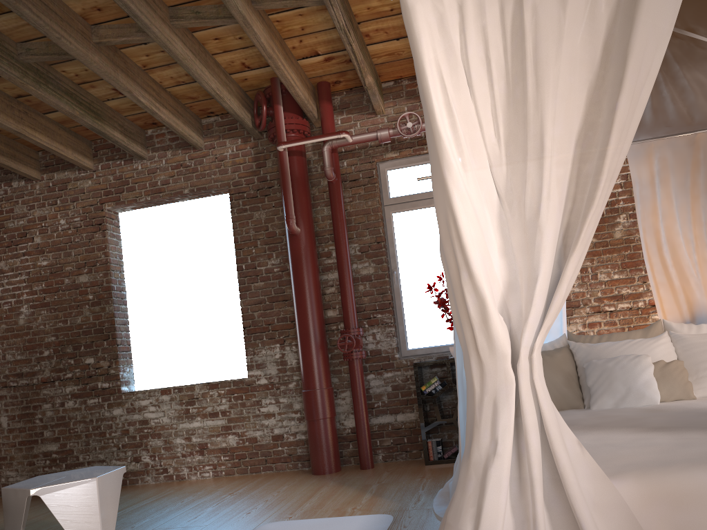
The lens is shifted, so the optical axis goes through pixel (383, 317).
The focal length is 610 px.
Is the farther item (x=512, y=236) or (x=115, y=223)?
(x=115, y=223)

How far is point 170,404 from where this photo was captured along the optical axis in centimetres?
574

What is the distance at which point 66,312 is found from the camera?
19.6ft

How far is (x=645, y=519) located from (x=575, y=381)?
1.85 meters

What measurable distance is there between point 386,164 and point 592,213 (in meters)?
4.01

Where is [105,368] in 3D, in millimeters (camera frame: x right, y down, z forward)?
(-2679, 488, 5877)

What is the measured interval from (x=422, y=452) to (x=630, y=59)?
4084mm

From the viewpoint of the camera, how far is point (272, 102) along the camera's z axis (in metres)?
5.36

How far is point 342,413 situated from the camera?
544 cm

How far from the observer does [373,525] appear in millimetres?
3388

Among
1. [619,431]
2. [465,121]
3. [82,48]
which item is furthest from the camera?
[82,48]

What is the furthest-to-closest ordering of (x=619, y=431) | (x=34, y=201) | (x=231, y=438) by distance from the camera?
(x=34, y=201) → (x=231, y=438) → (x=619, y=431)

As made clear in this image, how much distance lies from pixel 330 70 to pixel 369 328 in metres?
2.23

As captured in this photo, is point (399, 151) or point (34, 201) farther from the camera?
point (34, 201)

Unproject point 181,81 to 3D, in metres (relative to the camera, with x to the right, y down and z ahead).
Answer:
(-1.70, -1.97, 5.08)

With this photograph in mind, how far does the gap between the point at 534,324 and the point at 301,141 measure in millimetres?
3744

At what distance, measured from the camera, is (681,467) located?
1.86m

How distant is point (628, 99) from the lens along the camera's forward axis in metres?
1.71

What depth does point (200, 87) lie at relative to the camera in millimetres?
5202

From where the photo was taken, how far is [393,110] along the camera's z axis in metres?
5.46

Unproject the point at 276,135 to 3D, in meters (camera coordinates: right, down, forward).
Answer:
(-0.92, -1.54, 5.17)

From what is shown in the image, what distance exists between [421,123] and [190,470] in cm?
374

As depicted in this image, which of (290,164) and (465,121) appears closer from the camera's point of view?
(465,121)
